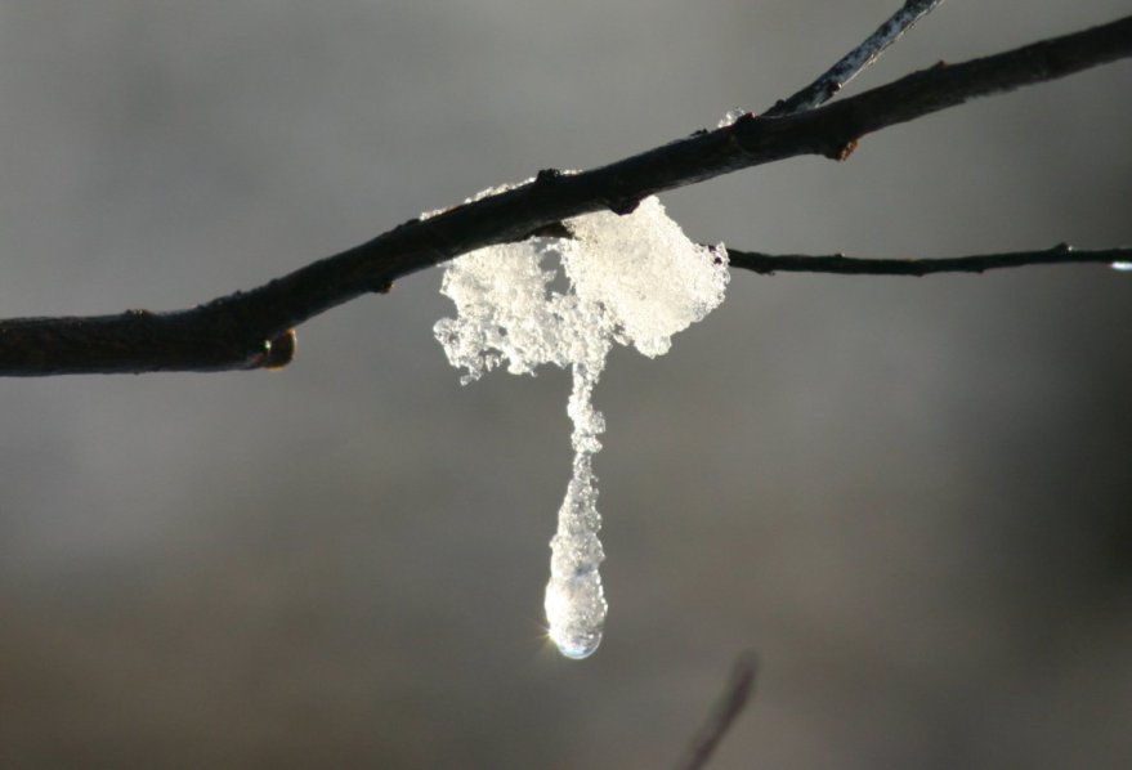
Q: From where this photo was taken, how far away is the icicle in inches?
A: 6.0 inches.
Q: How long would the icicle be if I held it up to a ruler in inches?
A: 1.2 inches.
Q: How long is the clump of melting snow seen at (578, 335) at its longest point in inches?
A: 1.7 inches.
